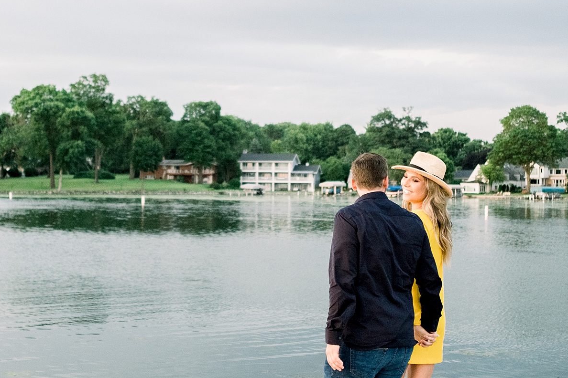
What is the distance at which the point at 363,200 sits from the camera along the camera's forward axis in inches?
188

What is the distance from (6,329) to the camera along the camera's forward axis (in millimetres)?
14470

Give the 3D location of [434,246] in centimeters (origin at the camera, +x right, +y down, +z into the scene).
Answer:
(94, 36, 539)

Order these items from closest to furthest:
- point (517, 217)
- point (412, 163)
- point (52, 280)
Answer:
1. point (412, 163)
2. point (52, 280)
3. point (517, 217)

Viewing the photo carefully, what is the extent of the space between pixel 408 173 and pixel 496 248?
1259 inches

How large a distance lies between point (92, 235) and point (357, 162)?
1366 inches

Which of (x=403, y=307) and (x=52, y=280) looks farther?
(x=52, y=280)

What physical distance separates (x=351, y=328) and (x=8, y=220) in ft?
158

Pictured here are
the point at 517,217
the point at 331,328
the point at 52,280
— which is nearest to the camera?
the point at 331,328

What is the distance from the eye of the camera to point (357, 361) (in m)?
4.65

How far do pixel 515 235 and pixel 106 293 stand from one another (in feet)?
104

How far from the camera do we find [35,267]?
24547 mm

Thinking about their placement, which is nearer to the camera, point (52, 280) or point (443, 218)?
point (443, 218)

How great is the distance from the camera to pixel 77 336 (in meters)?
13.9

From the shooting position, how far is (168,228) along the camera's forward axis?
44.5m

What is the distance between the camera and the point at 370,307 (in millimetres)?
4602

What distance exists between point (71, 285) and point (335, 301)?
17.1 m

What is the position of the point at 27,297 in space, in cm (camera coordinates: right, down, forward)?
(-559, 237, 1852)

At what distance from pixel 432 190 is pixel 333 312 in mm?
1267

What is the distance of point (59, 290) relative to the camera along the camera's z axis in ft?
64.5

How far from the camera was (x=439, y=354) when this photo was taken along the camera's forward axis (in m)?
5.34

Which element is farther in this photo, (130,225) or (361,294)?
(130,225)

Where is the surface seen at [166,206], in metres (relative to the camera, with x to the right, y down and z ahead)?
(-10.91, 1.62, 78.59)
